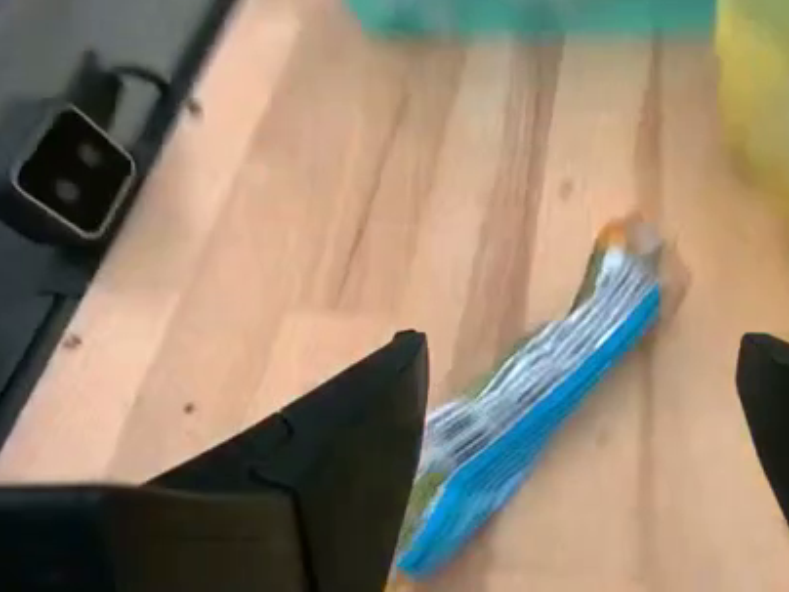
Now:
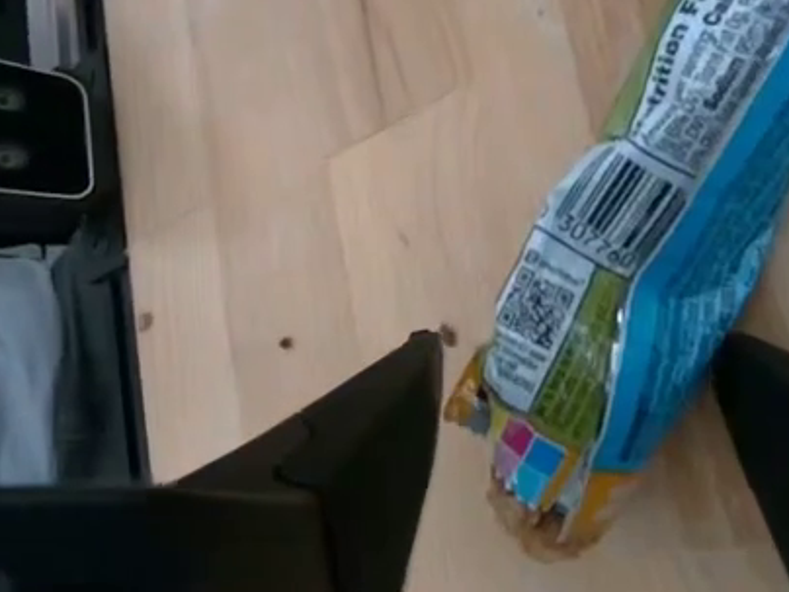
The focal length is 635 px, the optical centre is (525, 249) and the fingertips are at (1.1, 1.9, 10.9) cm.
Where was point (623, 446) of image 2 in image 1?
[417, 559]
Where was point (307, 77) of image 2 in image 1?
[301, 254]
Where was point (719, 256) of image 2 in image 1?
[496, 476]
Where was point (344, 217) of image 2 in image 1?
[277, 348]
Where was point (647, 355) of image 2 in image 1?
[445, 514]
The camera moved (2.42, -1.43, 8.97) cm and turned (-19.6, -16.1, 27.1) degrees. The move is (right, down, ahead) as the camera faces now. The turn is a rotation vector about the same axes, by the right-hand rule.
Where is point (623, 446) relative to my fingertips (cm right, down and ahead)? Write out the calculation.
Match in image 1: (417, 559)
Lens distortion: small
With the camera's turn undone = (417, 559) rotated by (19.6, 16.1, -27.1) degrees = (686, 303)
Disparity in y = 303 - 446 = -143 px
Pixels from centre = 303 - 249 = 54 px
Depth = (focal length · move down - pixels from centre · move ahead) / disparity = (635 · (-1.43) - 54 · 8.97) / (-143) = (-908.05 - 484.38) / (-143) = -1392.43 / (-143) = 9.7 cm
Right of the camera = (x - centre x) · depth / focal length = (623 - 525) · 9.7 / 635 = 1.5 cm
Down from the camera = (y - centre y) · depth / focal length = (446 - 249) · 9.7 / 635 = 3.0 cm
Offset = (right, down, depth) - fingertips = (1.5, 3.0, 9.7) - (1.1, 1.9, 10.9) = (0.4, 1.1, -1.2) cm
Between the fingers? yes
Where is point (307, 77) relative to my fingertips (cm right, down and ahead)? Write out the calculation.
Match in image 1: (301, 254)
Lens distortion: small
With the camera's turn undone = (301, 254) rotated by (19.6, 16.1, -27.1) degrees = (455, 102)
Disparity in x = 455 - 307 = 148 px
Pixels from centre = 455 - 525 = -70 px
Depth = (focal length · move right - pixels from centre · move ahead) / disparity = (635 · 2.42 - (-70) · 8.97) / 148 = (1536.7 - (-627.9)) / 148 = 2164.6 / 148 = 14.6 cm
Right of the camera = (x - centre x) · depth / focal length = (307 - 525) · 14.6 / 635 = -5.0 cm
Down from the camera = (y - centre y) · depth / focal length = (77 - 249) · 14.6 / 635 = -4.0 cm
Offset = (right, down, depth) - fingertips = (-5.0, -4.0, 14.6) - (1.1, 1.9, 10.9) = (-6.1, -5.9, 3.7) cm
Between the fingers? no
